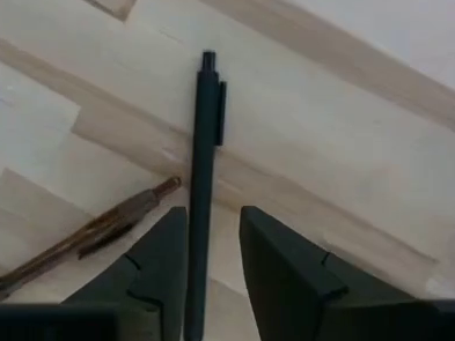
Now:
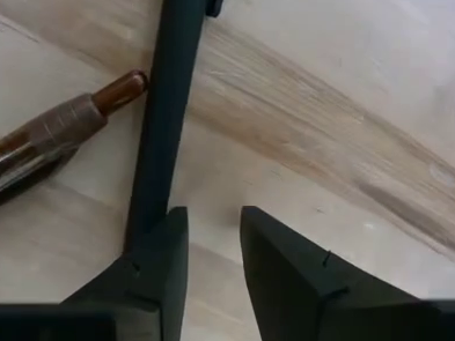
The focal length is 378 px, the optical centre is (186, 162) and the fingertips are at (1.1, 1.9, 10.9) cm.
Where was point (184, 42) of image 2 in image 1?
[205, 161]
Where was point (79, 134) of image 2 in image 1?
[144, 209]
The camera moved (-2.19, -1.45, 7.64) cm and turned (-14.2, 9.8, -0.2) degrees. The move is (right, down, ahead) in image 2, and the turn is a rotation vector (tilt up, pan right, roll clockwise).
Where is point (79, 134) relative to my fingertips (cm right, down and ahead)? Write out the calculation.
Match in image 1: (144, 209)
Lens distortion: small
With the camera's turn undone = (144, 209) rotated by (14.2, -9.8, 0.2) degrees = (76, 114)
Disparity in y = 114 − 134 = -20 px
Pixels from centre = 114 − 162 = -48 px
Depth = (focal length × move down − pixels from centre × move ahead) / disparity = (378 × (-1.45) − (-48) × 7.64) / (-20) = (-548.1 − (-366.72)) / (-20) = -181.38 / (-20) = 9.1 cm
Right of the camera = (x − centre x) × depth / focal length = (79 − 186) × 9.1 / 378 = -2.6 cm
Down from the camera = (y − centre y) × depth / focal length = (134 − 162) × 9.1 / 378 = -0.7 cm
Offset = (right, down, depth) − fingertips = (-2.6, -0.7, 9.1) − (1.1, 1.9, 10.9) = (-3.7, -2.6, -1.8) cm
Between the fingers? no
